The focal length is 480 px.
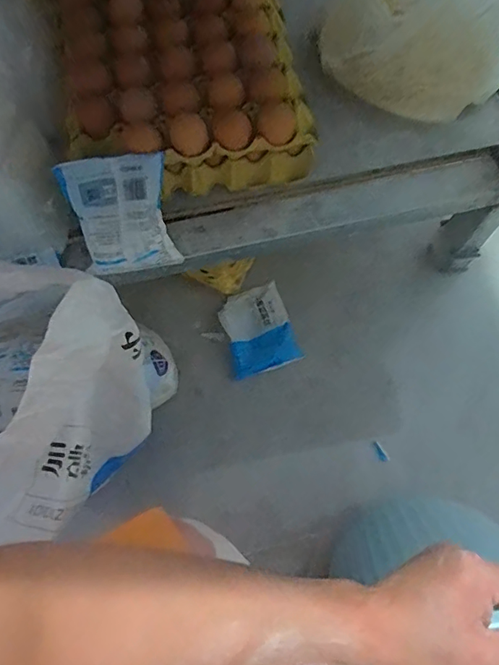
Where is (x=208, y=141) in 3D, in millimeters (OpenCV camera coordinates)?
(-45, -211, 531)

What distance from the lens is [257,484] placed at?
754 mm

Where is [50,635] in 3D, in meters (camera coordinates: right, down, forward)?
(-0.117, 0.178, 0.283)

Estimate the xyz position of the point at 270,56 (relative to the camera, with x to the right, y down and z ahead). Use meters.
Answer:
(0.025, -0.328, 0.573)

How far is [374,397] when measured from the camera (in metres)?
0.78

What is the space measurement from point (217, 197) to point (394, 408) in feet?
1.42

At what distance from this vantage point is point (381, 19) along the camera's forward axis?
57.5 cm

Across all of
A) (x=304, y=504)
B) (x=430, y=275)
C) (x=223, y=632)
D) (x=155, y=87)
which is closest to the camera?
(x=223, y=632)

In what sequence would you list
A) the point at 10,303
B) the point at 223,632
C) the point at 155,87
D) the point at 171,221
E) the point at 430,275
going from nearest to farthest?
the point at 223,632, the point at 10,303, the point at 155,87, the point at 171,221, the point at 430,275

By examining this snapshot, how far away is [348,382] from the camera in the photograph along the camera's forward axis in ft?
2.58

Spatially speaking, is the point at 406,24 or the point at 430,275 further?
the point at 430,275

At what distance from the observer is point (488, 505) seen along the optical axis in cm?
71.2

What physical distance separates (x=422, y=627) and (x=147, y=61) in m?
0.62

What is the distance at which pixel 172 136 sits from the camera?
522 millimetres

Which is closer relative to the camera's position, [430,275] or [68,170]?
[68,170]

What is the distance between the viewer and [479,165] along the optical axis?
0.64 meters

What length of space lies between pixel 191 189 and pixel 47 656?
488mm

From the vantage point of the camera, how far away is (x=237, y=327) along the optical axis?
0.79 metres

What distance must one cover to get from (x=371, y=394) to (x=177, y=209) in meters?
0.42

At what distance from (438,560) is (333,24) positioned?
24.98 inches

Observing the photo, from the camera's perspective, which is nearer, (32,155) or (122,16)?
(32,155)

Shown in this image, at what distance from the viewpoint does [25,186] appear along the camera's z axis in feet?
1.69

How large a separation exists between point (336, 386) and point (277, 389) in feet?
0.32
